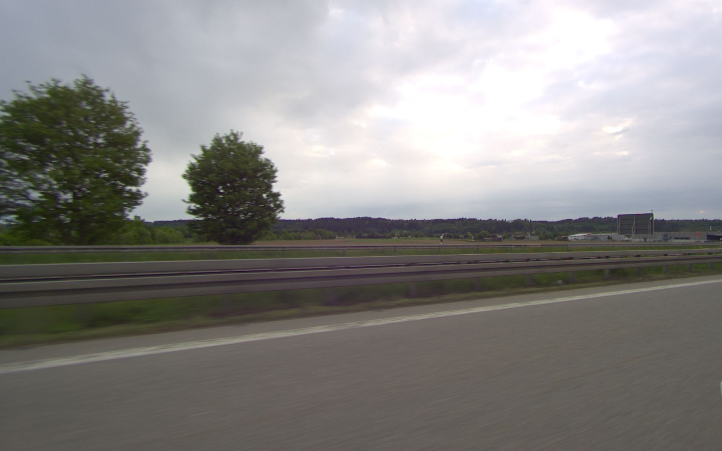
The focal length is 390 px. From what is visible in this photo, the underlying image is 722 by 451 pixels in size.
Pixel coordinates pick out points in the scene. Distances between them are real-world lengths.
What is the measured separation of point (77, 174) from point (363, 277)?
20501 millimetres

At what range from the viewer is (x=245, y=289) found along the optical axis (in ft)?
21.1

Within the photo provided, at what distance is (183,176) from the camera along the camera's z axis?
87.0 ft

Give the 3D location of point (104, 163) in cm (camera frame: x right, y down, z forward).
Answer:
(-1454, -337, 2234)

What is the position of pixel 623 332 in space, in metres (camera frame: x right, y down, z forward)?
(3.95, 1.55, 5.82)

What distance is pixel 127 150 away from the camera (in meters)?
25.5

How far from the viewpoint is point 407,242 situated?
27.3 m

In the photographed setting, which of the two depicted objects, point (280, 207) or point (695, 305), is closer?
point (695, 305)

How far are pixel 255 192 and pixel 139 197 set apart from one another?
743 cm

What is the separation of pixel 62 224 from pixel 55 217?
214cm

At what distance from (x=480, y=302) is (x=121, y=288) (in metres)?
6.41

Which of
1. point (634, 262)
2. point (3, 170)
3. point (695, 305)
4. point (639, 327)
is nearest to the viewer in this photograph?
point (639, 327)

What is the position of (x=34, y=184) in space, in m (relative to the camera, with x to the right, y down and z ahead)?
(-18.25, -2.20, 22.05)

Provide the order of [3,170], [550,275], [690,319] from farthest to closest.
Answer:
[3,170] > [550,275] > [690,319]

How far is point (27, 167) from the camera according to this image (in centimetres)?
2369

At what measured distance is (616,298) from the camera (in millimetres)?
8779

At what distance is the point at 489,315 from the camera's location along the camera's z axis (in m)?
6.81

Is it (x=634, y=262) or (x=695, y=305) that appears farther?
(x=634, y=262)

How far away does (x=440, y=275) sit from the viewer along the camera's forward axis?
8.58m

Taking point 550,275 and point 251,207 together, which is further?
point 251,207

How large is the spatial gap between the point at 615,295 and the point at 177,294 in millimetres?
9262

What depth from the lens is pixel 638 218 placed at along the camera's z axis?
48634 mm

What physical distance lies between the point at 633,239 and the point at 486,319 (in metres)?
53.1
